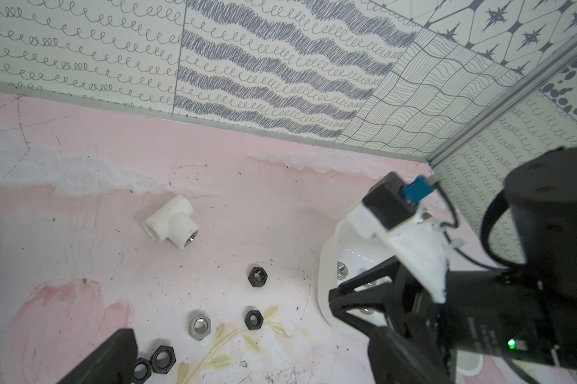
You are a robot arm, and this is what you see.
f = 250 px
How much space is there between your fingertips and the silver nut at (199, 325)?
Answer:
approx 22.7 centimetres
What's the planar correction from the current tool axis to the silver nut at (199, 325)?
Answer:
6.4 centimetres to the left; 16.9 centimetres down
